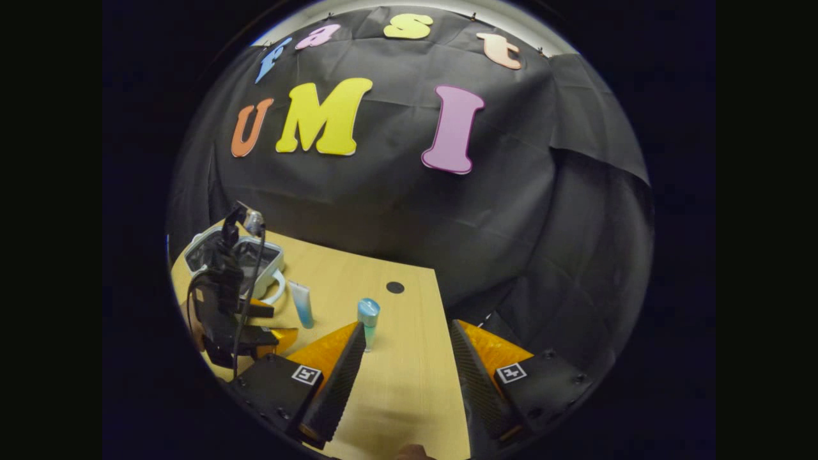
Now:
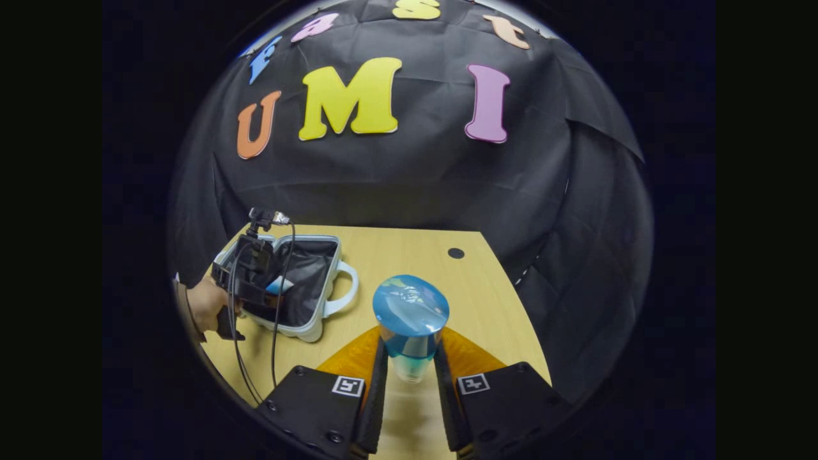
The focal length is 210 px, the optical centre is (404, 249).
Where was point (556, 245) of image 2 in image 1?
[523, 290]
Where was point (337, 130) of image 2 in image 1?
[305, 147]
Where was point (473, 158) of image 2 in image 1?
[429, 189]
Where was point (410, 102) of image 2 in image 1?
[374, 125]
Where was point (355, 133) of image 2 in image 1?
[319, 152]
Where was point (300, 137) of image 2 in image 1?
[276, 148]
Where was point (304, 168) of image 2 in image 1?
[272, 180]
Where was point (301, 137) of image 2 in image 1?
[277, 148]
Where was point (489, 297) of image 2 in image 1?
[410, 339]
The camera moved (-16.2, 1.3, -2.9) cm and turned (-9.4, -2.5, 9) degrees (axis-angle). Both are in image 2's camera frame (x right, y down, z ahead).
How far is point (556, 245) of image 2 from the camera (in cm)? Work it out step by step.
Same point in image 1: (523, 290)
Lens distortion: too large to triangulate
Estimated depth ≈ 83.4 cm
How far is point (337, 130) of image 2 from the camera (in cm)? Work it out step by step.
Same point in image 1: (305, 147)
Lens distortion: too large to triangulate
Estimated depth ≈ 56.4 cm
